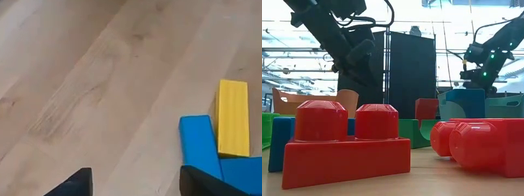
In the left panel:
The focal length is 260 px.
Q: What's the spacing between the jaw tips and the yellow bar at (x=233, y=119)? (Unit: centimeters) Leave out the unit.
A: 14.6
